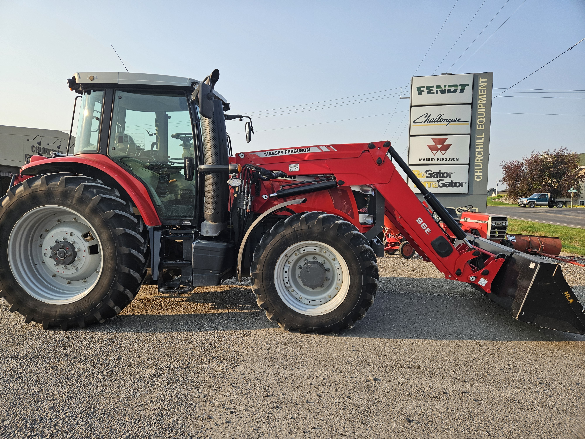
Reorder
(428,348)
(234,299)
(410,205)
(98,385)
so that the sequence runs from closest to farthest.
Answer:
1. (98,385)
2. (428,348)
3. (410,205)
4. (234,299)

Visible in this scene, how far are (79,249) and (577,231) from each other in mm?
14655

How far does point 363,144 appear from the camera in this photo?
388 cm

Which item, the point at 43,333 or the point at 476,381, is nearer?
the point at 476,381

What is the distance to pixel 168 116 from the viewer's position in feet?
13.1

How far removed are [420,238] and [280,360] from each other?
2048 mm

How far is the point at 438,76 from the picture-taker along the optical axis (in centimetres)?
1266

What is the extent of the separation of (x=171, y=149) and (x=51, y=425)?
2.81 m

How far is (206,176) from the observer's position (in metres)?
3.80

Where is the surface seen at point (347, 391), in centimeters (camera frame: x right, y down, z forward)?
(39, 122, 247)

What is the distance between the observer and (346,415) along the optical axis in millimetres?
2201

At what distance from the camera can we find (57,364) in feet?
9.18

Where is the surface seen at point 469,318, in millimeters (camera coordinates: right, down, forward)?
(2046, 1141, 4004)

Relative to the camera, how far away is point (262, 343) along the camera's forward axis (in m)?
3.22

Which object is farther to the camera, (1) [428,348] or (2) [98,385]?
(1) [428,348]

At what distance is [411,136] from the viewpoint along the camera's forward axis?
12891 mm

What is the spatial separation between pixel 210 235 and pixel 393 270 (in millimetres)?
4069

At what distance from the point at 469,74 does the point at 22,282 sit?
1391 centimetres

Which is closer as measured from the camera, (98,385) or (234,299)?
(98,385)

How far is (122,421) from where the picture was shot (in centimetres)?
211

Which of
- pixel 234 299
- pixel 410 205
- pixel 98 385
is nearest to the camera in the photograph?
pixel 98 385

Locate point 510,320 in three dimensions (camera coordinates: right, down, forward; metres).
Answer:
(2.48, 1.15, 3.94)

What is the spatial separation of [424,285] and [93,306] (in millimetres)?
4516
